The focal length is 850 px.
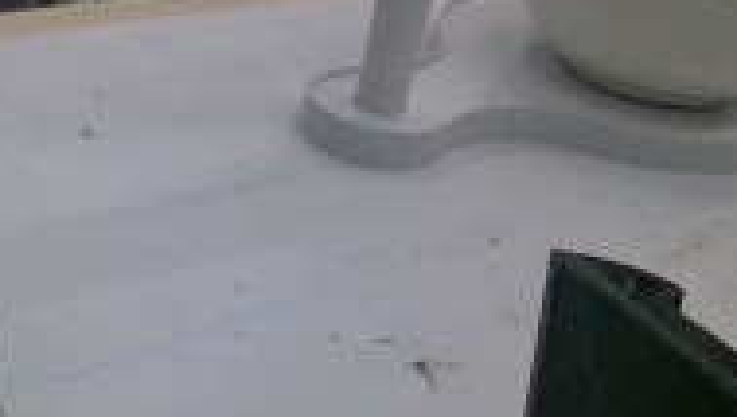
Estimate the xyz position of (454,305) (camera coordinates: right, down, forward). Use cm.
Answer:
(2.5, 3.0, 26.9)

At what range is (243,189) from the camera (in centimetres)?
30.0

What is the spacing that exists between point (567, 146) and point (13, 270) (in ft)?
0.767

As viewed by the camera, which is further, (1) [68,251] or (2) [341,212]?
(2) [341,212]

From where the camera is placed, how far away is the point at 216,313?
0.790ft

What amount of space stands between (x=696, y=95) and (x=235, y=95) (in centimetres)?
18.6

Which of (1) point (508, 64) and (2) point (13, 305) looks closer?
(2) point (13, 305)

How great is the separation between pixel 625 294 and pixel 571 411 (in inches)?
0.68

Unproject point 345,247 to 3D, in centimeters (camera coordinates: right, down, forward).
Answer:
(-0.9, 1.3, 28.2)

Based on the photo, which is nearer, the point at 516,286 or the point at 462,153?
the point at 516,286

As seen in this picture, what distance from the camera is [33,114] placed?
1.035 ft

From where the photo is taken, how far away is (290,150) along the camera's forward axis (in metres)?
0.330

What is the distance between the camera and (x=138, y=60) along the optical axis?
1.221 feet

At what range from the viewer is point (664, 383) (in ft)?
0.297

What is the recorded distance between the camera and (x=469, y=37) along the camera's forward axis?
0.433 meters

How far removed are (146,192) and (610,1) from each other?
196 mm

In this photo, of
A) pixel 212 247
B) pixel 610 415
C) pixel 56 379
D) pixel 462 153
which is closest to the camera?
pixel 610 415

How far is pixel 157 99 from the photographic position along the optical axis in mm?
345

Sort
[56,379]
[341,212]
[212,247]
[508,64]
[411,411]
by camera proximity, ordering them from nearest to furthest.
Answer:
[56,379], [411,411], [212,247], [341,212], [508,64]

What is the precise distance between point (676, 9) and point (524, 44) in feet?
0.302

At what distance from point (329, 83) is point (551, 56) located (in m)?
0.122

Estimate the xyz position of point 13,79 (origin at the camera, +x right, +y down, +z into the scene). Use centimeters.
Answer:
(-14.6, -5.5, 33.7)

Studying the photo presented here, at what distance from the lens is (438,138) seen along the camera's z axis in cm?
34.2
